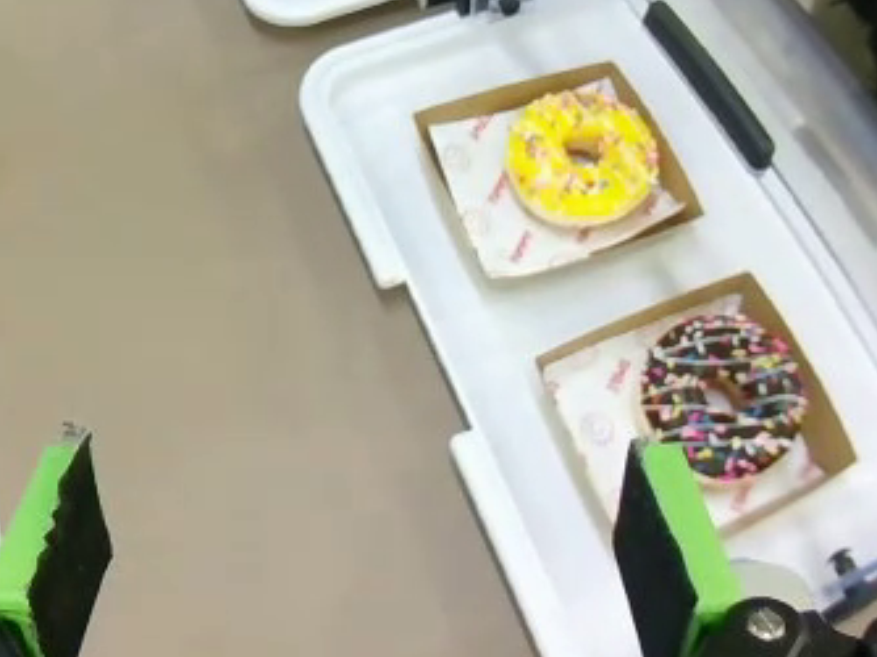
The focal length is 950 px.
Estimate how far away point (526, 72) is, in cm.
63.9
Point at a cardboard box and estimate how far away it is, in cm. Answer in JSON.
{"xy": [592, 377], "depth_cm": 50.3}
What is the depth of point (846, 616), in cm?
37.9
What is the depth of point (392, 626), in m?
0.455
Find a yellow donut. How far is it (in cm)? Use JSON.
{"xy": [581, 148], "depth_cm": 57.8}
